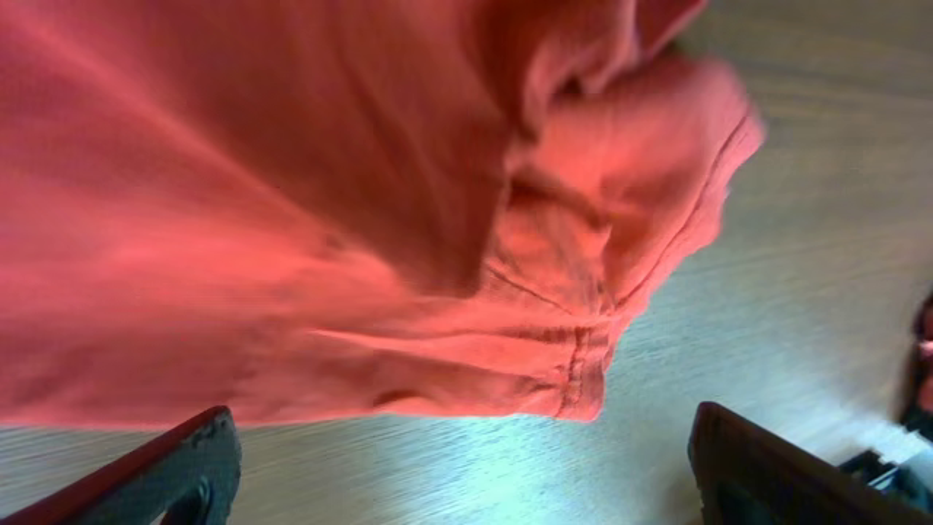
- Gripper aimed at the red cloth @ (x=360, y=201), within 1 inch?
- No
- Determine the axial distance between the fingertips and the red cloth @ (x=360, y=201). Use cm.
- 5.5 centimeters
